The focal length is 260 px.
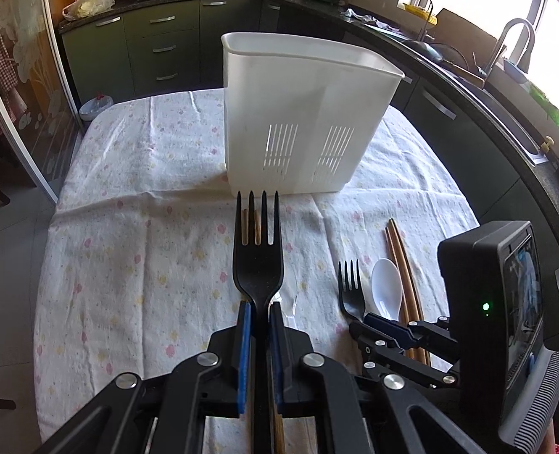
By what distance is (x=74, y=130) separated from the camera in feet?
3.89

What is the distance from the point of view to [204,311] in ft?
0.66

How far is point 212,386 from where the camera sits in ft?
0.22

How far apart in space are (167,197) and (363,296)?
221mm

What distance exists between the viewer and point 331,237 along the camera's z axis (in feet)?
0.85

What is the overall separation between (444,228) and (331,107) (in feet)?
0.79

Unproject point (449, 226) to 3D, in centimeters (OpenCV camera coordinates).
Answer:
(24.2, -0.5, 31.0)

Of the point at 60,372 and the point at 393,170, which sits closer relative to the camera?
the point at 60,372

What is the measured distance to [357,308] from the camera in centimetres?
22.2

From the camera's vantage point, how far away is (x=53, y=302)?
171mm

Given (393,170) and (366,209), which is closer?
(366,209)

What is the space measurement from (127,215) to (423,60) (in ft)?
2.92

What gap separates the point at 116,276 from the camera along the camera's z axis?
20.2 centimetres

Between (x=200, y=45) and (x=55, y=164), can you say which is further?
(x=200, y=45)

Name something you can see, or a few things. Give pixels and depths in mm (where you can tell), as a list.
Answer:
- white slotted utensil holder (299, 111): 188 mm
- black fork (259, 262): 130 mm
- sink (500, 116)

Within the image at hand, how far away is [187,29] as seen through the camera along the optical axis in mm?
1218

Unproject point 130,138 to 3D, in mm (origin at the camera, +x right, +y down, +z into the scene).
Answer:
(-207, -130, 307)

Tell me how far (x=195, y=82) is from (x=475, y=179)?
1.79 meters
